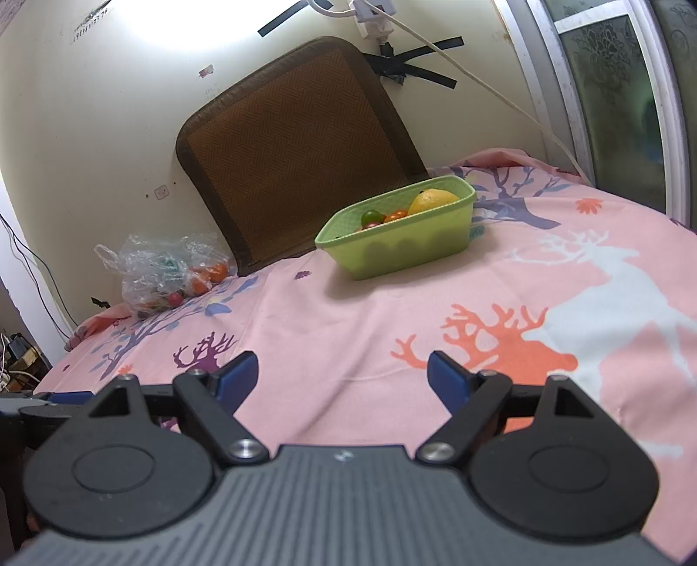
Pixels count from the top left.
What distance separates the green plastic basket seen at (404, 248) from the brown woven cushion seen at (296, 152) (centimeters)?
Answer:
31.8 cm
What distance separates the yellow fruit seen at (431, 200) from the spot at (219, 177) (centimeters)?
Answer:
41.4 cm
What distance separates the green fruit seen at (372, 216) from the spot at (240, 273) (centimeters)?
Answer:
29.6 cm
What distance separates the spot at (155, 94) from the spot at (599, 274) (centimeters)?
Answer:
72.6 cm
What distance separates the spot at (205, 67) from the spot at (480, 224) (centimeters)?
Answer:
54.1 cm
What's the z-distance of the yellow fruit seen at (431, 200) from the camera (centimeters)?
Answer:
That's 29.8 cm.
